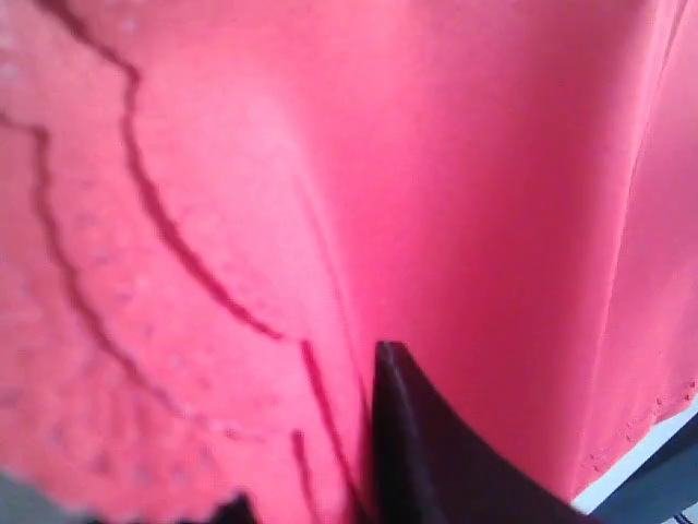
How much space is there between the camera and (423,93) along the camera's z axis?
0.429 feet

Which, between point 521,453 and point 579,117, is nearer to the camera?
point 579,117

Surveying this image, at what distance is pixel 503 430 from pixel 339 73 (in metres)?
0.155

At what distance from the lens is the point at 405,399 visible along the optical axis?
9.3 centimetres

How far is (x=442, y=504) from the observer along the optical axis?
6.4cm

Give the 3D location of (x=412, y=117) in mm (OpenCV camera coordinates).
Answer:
(16, -29, 131)

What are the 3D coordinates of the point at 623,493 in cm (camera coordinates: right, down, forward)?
(24.8, 23.0, 48.6)

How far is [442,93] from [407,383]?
2.91 inches

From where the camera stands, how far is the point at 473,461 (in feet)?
0.240

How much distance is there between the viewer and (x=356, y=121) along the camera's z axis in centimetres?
12.2

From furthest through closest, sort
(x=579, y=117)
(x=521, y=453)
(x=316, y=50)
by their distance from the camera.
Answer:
(x=521, y=453) → (x=579, y=117) → (x=316, y=50)

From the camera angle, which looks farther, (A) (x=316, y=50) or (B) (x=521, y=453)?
(B) (x=521, y=453)

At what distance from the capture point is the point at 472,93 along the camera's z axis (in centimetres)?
14.1

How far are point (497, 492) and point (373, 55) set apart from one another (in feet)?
0.293

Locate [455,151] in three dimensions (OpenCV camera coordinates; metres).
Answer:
(0.029, -0.023, 0.144)

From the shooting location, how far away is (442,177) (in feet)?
0.476

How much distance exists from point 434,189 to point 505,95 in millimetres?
33

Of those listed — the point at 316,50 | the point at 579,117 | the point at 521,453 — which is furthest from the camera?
the point at 521,453

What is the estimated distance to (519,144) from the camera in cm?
15.8

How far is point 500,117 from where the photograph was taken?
0.491ft

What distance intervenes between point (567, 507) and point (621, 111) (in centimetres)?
15.2

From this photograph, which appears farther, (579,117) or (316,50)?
(579,117)
